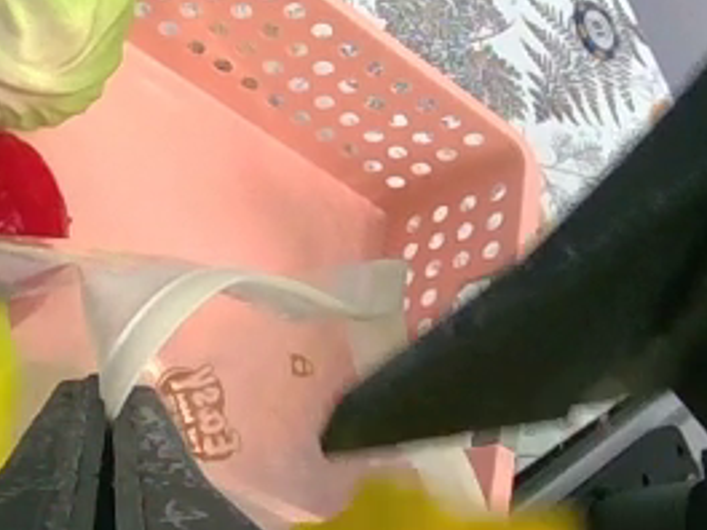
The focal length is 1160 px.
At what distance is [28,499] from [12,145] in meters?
0.285

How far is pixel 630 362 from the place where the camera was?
0.208 meters

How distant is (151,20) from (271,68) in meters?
0.056

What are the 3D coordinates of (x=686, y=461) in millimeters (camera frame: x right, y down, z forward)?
(171, 104, 655)

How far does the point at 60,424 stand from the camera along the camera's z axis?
0.118 metres

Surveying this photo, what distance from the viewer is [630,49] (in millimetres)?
783

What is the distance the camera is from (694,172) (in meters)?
0.184

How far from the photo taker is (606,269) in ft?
0.609

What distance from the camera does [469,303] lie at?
0.187m

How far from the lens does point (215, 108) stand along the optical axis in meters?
0.516

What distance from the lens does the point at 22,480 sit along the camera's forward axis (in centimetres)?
10.0

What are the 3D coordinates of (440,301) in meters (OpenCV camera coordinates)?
(0.034, 0.015, 0.508)

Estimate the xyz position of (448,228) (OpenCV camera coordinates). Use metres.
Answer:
(0.039, -0.016, 0.526)

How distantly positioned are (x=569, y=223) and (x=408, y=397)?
0.037 m

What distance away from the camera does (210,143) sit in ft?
1.663
